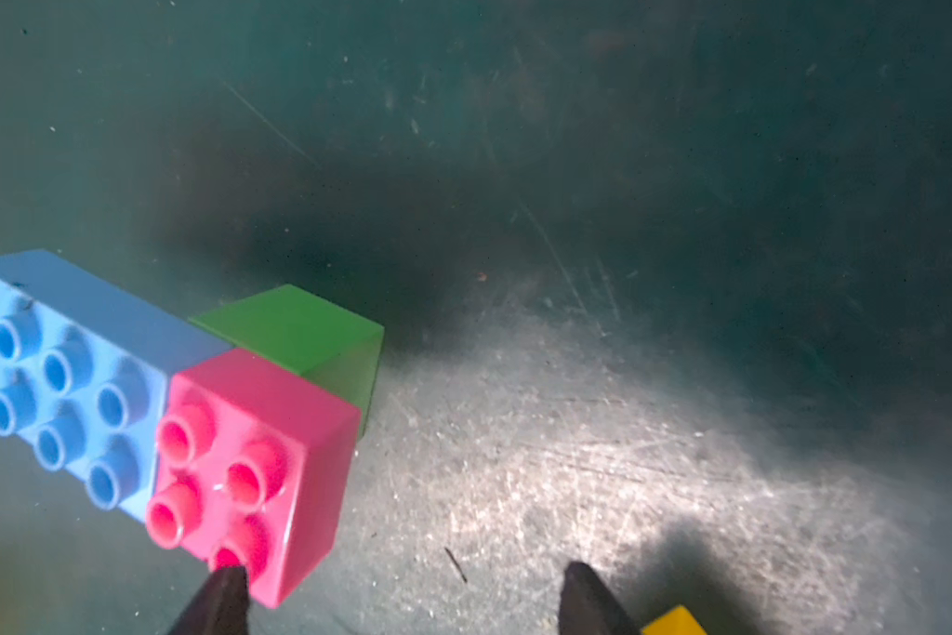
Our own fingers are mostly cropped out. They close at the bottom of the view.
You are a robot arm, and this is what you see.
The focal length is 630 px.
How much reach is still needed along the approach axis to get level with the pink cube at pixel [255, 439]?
2.2 cm
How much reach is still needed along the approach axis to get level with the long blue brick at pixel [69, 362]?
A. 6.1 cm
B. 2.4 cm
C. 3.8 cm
C. 3.8 cm
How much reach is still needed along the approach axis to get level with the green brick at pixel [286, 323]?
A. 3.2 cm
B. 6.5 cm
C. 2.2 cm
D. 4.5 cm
B. 6.5 cm
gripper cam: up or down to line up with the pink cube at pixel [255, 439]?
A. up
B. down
A. up
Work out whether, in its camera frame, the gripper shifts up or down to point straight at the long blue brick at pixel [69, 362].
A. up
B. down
A. up
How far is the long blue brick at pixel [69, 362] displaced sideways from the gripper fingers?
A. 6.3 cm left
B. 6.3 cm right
A. 6.3 cm left
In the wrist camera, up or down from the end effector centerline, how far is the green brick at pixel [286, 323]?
0.5 cm up
